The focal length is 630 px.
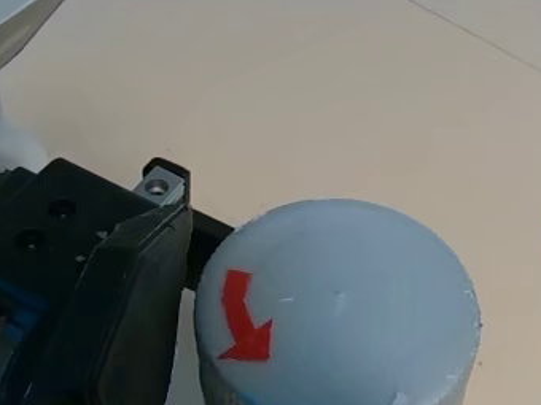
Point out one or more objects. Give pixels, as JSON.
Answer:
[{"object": "grey cap", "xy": [338, 323]}]

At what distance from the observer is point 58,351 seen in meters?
0.083

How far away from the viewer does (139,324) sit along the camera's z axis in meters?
0.096

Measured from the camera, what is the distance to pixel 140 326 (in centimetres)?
9.7

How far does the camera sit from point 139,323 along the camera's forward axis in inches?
3.78

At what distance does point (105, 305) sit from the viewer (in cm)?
9.0

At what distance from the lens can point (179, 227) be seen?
4.74 inches
